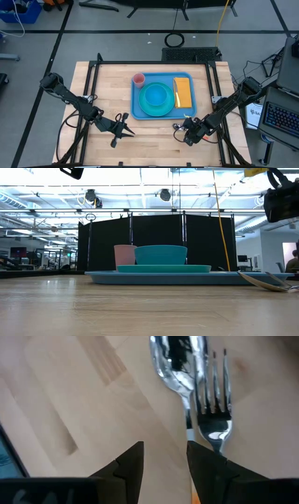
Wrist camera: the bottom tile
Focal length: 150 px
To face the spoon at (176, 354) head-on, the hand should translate 0.9 centimetres right and 6.2 centimetres up.
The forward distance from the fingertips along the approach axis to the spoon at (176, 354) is 2.6 centimetres.
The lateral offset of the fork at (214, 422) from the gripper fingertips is 3.7 centimetres right.
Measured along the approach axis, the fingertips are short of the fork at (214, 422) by 0.8 centimetres.
